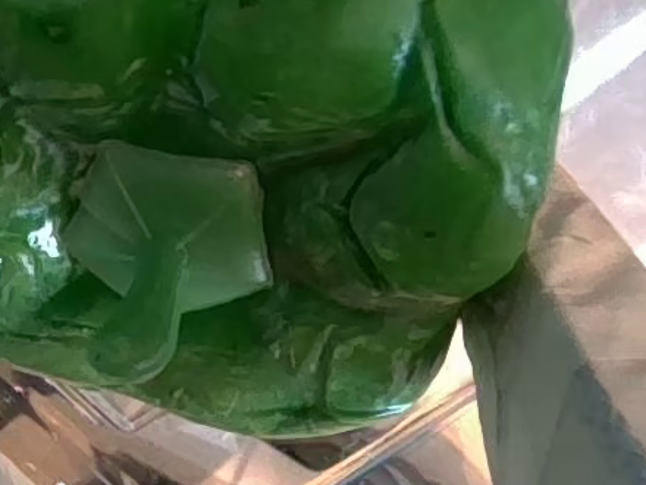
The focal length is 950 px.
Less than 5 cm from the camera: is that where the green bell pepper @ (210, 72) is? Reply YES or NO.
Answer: NO
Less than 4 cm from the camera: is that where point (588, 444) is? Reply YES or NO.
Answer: NO
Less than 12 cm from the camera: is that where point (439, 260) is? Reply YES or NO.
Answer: YES
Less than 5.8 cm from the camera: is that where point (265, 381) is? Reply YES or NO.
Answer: NO
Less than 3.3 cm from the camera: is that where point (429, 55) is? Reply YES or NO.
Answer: NO
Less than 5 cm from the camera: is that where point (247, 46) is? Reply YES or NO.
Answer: NO
